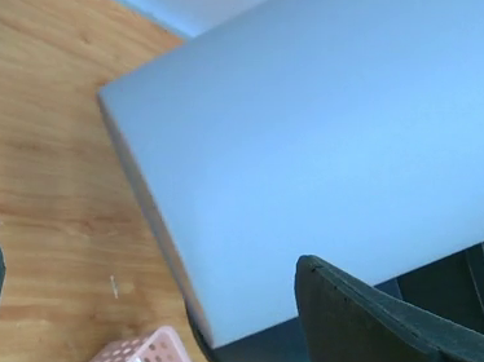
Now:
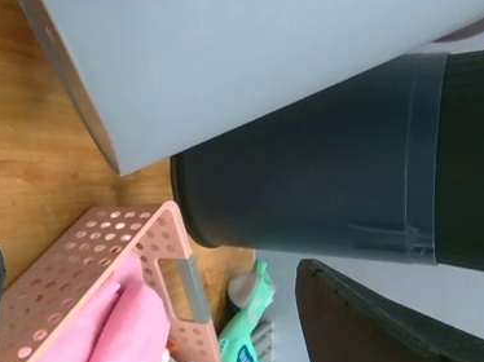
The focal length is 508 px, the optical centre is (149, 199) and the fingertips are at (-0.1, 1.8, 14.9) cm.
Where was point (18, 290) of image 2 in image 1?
out of view
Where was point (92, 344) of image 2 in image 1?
out of view
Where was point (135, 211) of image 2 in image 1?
[139, 338]
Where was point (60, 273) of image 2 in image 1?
out of view
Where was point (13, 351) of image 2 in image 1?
out of view
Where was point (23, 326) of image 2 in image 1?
out of view
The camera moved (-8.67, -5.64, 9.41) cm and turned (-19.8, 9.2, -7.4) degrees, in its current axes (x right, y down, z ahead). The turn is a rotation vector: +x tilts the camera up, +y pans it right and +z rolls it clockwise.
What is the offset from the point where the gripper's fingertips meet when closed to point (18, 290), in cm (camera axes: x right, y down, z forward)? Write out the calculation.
In image 1: out of view, so can't triangulate
Depth by eye: about 37.2 cm
Right of the camera = (x - centre x) * depth / focal length = (18 - 149) * 37.2 / 508 = -9.6 cm
Down from the camera = (y - centre y) * depth / focal length = (290 - 199) * 37.2 / 508 = 6.7 cm
Offset = (right, down, depth) - fingertips = (-9.6, 6.7, 37.2) - (-0.1, 1.8, 14.9) = (-9.5, 4.9, 22.3) cm
Would closing now pinch that exact spot? no
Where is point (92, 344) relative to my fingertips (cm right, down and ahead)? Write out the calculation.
In image 1: out of view, so can't triangulate
Depth by eye: about 38.0 cm
Right of the camera = (x - centre x) * depth / focal length = (92 - 149) * 38.0 / 508 = -4.3 cm
Down from the camera = (y - centre y) * depth / focal length = (344 - 199) * 38.0 / 508 = 10.8 cm
Offset = (right, down, depth) - fingertips = (-4.3, 10.8, 38.0) - (-0.1, 1.8, 14.9) = (-4.2, 9.0, 23.1) cm
Would closing now pinch that exact spot? no
